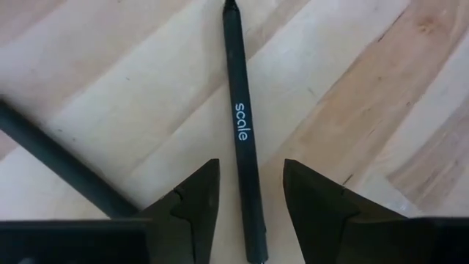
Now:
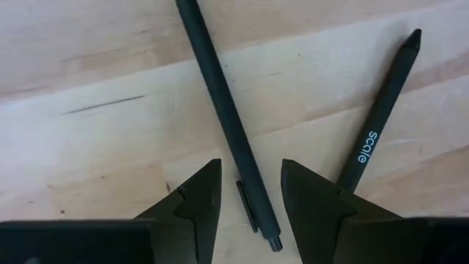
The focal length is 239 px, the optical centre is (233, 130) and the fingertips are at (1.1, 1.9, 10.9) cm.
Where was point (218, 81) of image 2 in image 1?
[52, 151]
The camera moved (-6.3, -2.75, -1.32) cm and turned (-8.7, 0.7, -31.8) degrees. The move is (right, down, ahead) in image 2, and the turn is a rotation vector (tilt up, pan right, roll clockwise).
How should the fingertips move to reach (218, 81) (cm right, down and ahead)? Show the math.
In image 1: (52, 151)
Lens distortion: small
With the camera's turn undone = (52, 151) rotated by (8.7, -0.7, 31.8) degrees = (69, 13)
Parallax in x = 69 - 218 = -149 px
Pixels from centre = 69 - 233 = -164 px
Depth = (focal length * move right - pixels from centre * move ahead) / parallax = (239 * (-6.3) - (-164) * (-1.32)) / (-149) = (-1505.7 - 216.48) / (-149) = -1722.18 / (-149) = 11.6 cm
Right of the camera = (x - centre x) * depth / focal length = (218 - 233) * 11.6 / 239 = -0.7 cm
Down from the camera = (y - centre y) * depth / focal length = (81 - 130) * 11.6 / 239 = -2.4 cm
Offset = (right, down, depth) - fingertips = (-0.7, -2.4, 11.6) - (1.1, 1.9, 10.9) = (-1.8, -4.3, 0.7) cm
If I closed now, would that point be between the fingertips? no
